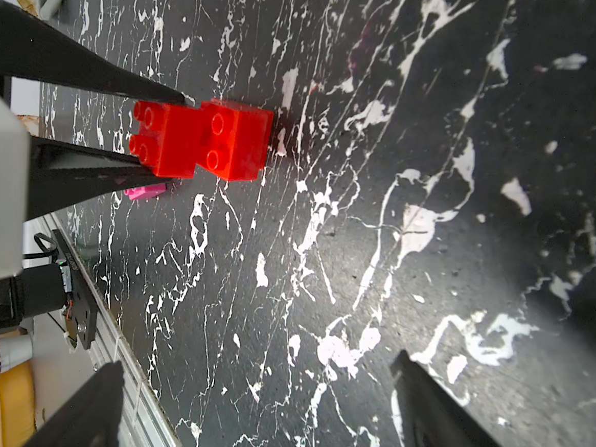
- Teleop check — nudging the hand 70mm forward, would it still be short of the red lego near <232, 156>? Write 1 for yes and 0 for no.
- 1
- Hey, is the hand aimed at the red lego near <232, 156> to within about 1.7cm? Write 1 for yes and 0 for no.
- 0
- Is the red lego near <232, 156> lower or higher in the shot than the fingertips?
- higher
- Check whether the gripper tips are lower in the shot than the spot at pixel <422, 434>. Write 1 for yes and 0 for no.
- 0
